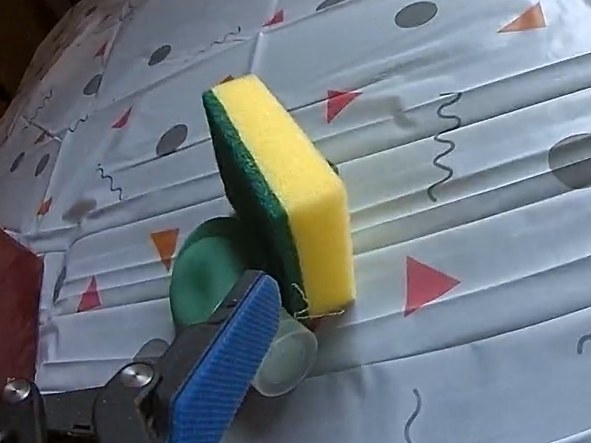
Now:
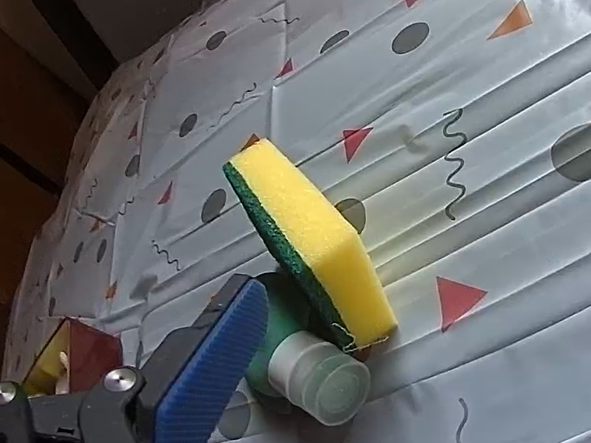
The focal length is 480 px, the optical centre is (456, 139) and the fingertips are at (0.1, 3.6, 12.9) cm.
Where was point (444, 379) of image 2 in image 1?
[400, 365]
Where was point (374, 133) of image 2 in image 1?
[362, 99]
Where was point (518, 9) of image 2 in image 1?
[533, 10]
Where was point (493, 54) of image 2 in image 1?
[500, 48]
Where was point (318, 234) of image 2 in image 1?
[301, 182]
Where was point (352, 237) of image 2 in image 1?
[338, 192]
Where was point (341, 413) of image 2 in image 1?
[280, 384]
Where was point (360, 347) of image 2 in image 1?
[312, 316]
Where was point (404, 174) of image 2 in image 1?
[387, 146]
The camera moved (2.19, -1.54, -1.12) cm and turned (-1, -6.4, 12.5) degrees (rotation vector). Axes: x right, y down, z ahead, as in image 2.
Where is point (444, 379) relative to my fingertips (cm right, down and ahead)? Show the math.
Same point in image 1: (400, 365)
Lens distortion: noticeable, but triangulation still works here
With the camera's turn undone = (400, 365) rotated by (1, 6.4, -12.5) degrees = (502, 356)
Parallax in x = 502 − 444 = 58 px
Pixels from centre = 502 − 456 = 46 px
Depth = (focal length × move right − pixels from centre × move ahead) / parallax = (480 × 2.19 − 46 × (-1.12)) / 58 = (1051.2 − (-51.52)) / 58 = 1102.72 / 58 = 19.0 cm
Right of the camera ≈ -0.6 cm
Down from the camera ≈ 10.4 cm
Offset = (right, down, depth) − fingertips = (-0.6, 10.4, 19.0) − (0.1, 3.6, 12.9) = (-0.7, 6.8, 6.1) cm
Is that point where the fingertips would close? no
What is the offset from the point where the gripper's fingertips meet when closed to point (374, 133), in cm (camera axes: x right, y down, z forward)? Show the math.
Same point in image 1: (362, 99)
Lens distortion: small
With the camera's turn undone = (362, 99) rotated by (1, 6.4, -12.5) degrees = (409, 107)
Parallax in x = 409 − 374 = 35 px
Pixels from centre = 409 − 456 = -47 px
Depth = (focal length × move right − pixels from centre × move ahead) / parallax = (480 × 2.19 − (-47) × (-1.12)) / 35 = (1051.2 − 52.64) / 35 = 998.56 / 35 = 28.5 cm
Right of the camera = (x − centre x) × depth / focal length = (374 − 456) × 28.5 / 480 = -4.9 cm
Down from the camera = (y − centre y) × depth / focal length = (133 − 139) × 28.5 / 480 = -0.4 cm
Offset = (right, down, depth) − fingertips = (-4.9, -0.4, 28.5) − (0.1, 3.6, 12.9) = (-5.0, -4.0, 15.6) cm
Is that point where the fingertips would close? no
